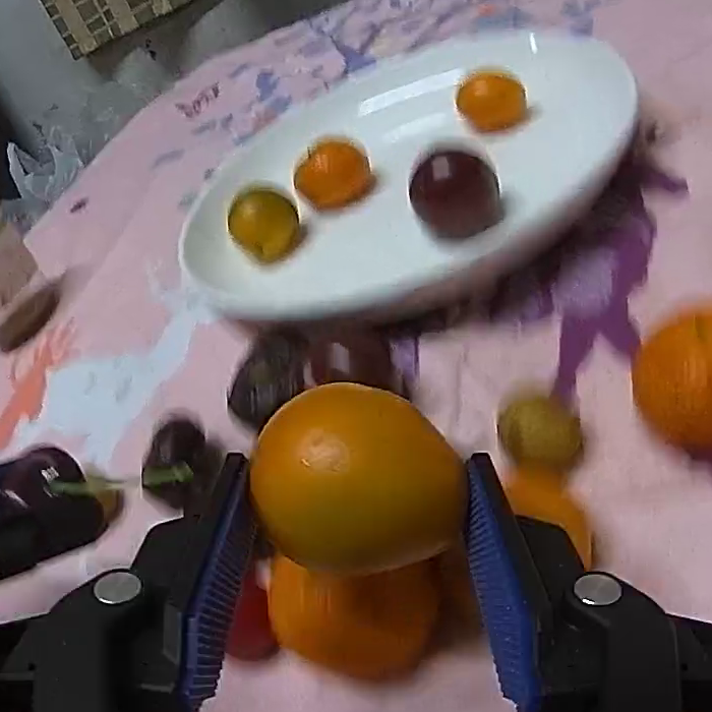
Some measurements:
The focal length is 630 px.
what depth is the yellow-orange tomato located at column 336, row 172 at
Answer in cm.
33.1 centimetres
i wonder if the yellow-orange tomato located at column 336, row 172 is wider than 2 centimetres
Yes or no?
Yes
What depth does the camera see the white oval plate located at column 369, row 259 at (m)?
0.296 metres
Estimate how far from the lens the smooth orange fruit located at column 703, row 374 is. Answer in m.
0.146 metres
